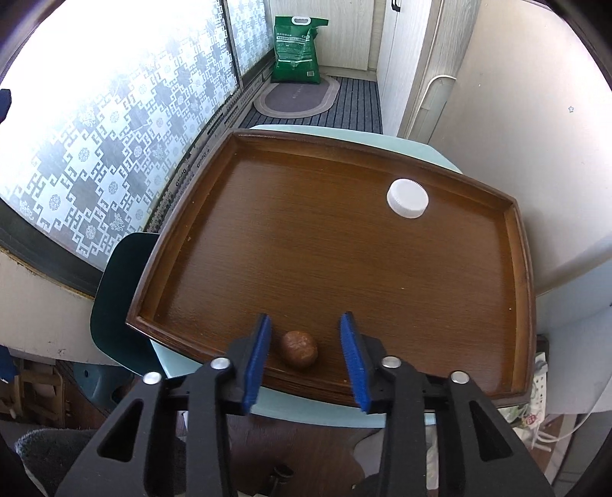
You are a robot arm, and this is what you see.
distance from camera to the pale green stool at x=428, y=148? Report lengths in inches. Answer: 8.1
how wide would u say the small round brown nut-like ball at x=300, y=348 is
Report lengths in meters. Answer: 0.019
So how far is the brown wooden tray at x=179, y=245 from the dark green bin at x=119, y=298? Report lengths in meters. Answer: 0.349
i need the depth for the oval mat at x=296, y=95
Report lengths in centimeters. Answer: 95.3
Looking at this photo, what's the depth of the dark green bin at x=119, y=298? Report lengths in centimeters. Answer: 34.5
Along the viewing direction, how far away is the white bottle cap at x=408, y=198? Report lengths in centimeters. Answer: 15.2
